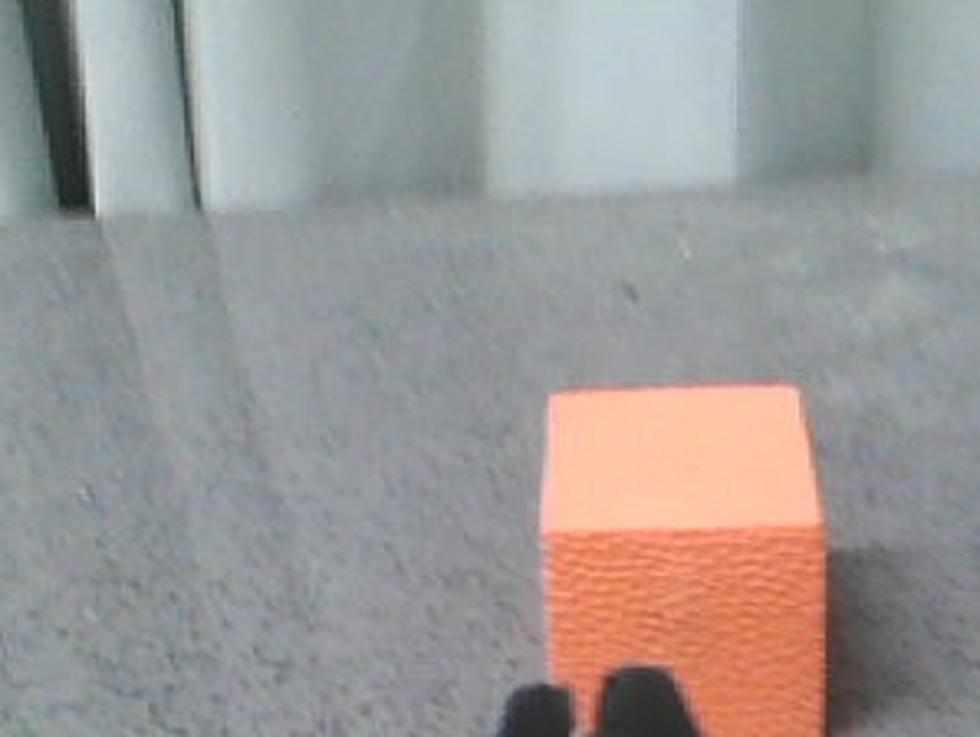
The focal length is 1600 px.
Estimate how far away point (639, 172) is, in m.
0.709
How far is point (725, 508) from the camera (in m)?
0.340
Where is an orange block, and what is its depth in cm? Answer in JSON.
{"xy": [685, 541], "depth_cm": 33.6}
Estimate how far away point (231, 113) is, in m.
0.689
